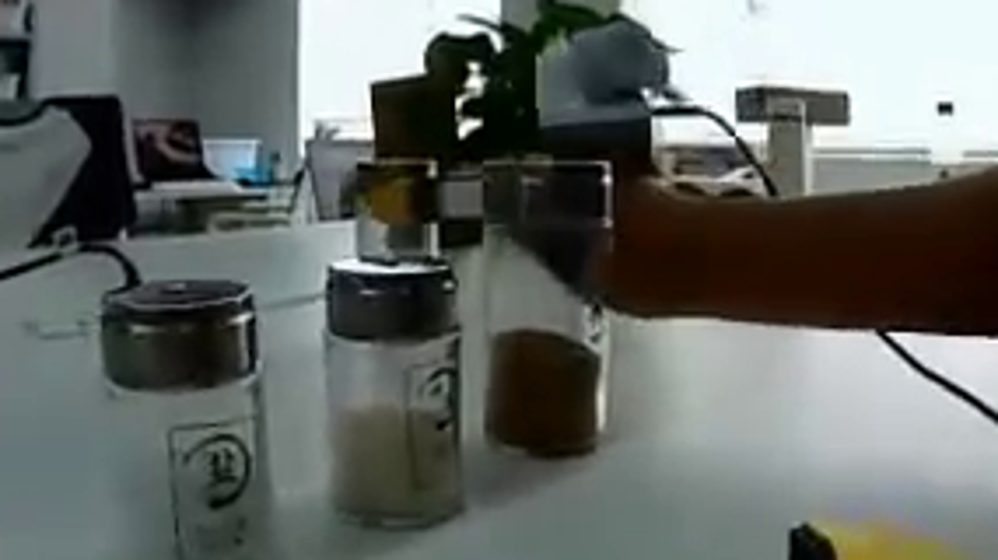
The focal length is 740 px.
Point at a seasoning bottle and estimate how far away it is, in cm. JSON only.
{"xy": [390, 309], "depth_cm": 22.7}
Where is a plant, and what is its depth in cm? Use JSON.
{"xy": [491, 64], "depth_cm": 104.1}
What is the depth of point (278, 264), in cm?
85.6
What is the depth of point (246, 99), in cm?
489.6
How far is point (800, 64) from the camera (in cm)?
217.9
